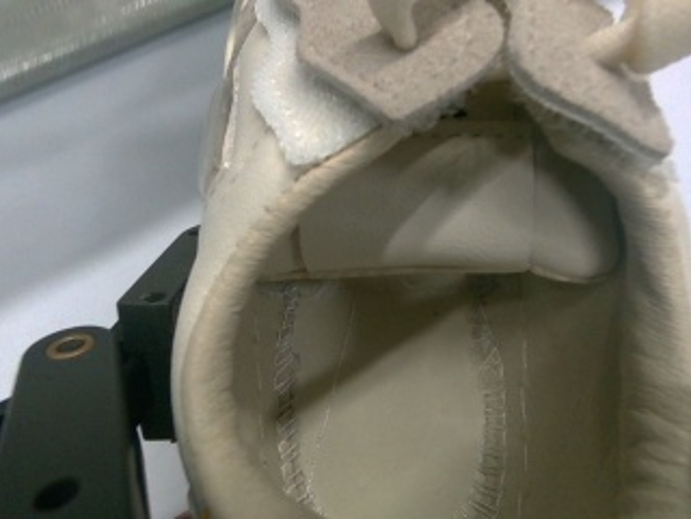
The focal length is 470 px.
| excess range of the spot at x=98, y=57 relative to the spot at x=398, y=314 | 46 millimetres. |
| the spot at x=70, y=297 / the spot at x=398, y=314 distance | 89 millimetres. |
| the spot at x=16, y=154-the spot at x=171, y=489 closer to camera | The spot at x=171, y=489. |
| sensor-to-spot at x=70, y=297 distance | 127 millimetres. |
